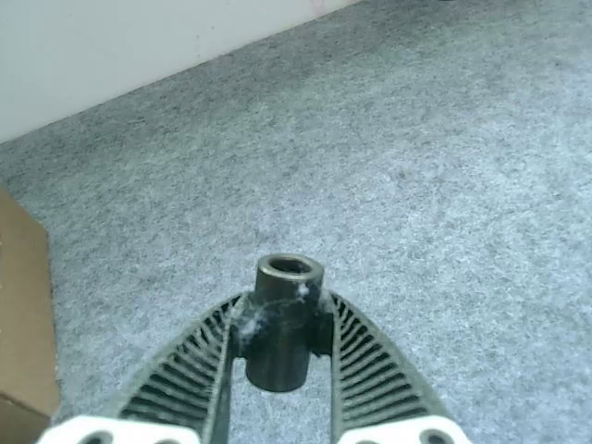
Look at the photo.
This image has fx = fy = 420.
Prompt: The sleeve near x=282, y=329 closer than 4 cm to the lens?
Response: No.

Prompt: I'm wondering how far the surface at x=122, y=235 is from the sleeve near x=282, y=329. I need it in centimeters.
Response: 20.6 cm

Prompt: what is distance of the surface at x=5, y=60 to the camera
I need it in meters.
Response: That's 0.351 m.

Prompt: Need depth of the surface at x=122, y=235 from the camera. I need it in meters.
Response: Approximately 0.277 m.

